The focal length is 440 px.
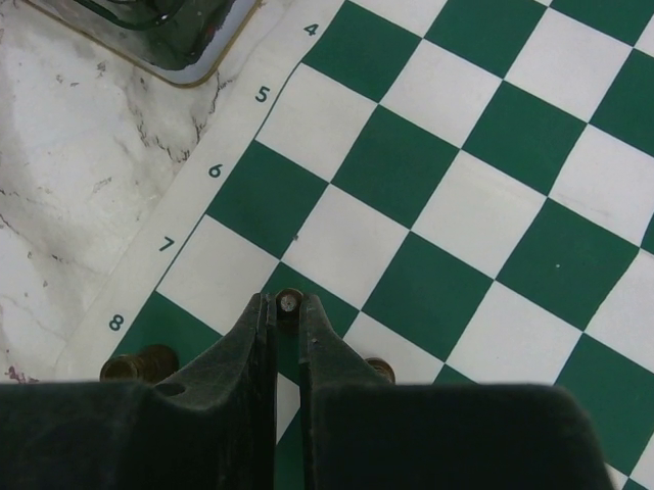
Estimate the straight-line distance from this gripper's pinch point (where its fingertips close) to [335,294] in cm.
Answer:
2.9

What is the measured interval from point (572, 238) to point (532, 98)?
0.190ft

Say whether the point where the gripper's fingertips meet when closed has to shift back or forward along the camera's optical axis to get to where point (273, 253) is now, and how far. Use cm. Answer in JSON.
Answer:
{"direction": "forward", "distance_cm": 2.8}

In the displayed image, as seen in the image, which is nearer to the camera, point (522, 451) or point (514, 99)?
point (522, 451)

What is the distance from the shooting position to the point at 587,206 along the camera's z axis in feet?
0.571

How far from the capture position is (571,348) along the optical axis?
0.549 ft

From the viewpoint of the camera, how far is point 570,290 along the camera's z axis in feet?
0.558

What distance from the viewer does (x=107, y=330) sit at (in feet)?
0.575

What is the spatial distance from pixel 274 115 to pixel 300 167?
0.025 metres

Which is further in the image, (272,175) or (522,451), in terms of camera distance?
(272,175)

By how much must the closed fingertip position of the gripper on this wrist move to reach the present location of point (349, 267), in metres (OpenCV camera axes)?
(0.021, -0.011, 0.026)

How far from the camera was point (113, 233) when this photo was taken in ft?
0.598

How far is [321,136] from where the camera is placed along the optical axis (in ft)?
0.598

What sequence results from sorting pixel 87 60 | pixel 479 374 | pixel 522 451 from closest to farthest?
1. pixel 522 451
2. pixel 479 374
3. pixel 87 60

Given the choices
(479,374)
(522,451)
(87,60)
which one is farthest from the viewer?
(87,60)

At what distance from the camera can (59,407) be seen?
32mm

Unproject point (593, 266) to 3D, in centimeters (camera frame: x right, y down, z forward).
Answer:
(10.0, 0.8, 17.1)

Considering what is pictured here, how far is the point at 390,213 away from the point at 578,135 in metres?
0.080

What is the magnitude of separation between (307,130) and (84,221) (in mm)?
102

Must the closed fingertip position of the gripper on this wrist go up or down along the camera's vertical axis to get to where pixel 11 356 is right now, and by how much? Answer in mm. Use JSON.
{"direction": "down", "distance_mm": 27}

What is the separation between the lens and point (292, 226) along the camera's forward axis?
178 mm

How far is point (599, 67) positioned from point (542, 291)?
0.308 feet

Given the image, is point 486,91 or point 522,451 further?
point 486,91

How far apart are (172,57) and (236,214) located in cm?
6.5

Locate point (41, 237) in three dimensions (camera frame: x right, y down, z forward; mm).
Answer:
(-123, -3, 183)

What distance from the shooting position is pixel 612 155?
0.580ft

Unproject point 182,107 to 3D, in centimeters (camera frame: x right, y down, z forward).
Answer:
(-6.3, -5.9, 18.9)
